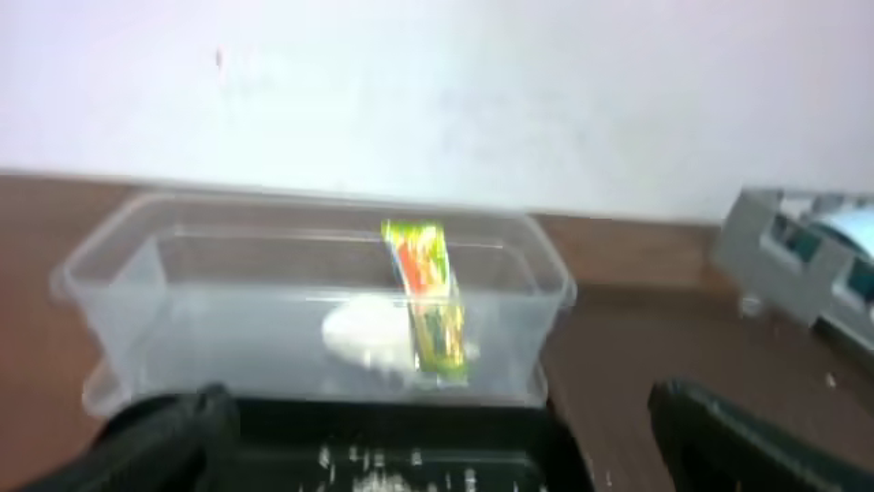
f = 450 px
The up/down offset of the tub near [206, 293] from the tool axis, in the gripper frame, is 6.3 centimetres down.
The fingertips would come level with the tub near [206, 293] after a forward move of 14.5 centimetres.
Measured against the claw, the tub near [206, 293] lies left.
